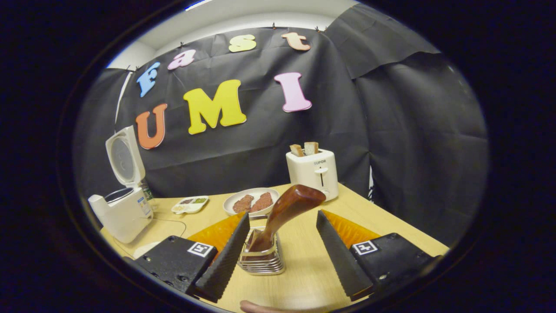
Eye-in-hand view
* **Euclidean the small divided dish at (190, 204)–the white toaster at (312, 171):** 523mm
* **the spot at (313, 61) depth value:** 687mm
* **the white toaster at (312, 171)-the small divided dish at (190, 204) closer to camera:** the white toaster
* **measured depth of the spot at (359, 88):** 682mm
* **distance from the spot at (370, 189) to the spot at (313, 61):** 1067mm
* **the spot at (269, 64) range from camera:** 677mm
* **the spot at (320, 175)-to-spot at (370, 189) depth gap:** 440mm
